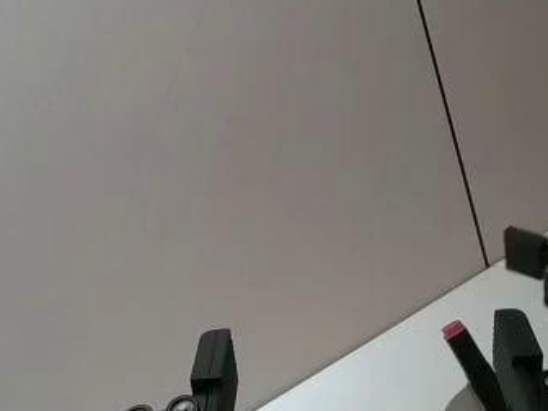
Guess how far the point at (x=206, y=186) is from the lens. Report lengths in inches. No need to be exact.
21in.
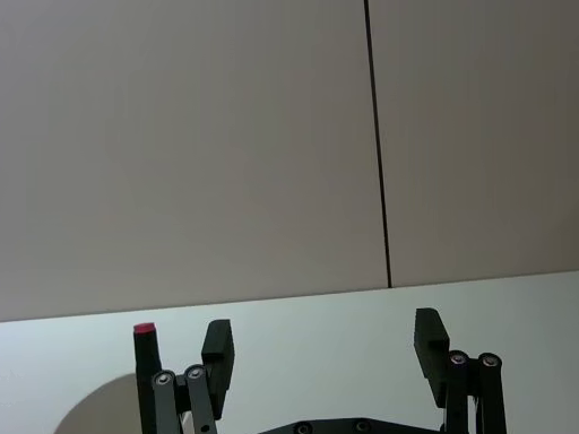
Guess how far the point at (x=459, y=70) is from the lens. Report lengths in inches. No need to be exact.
17in.
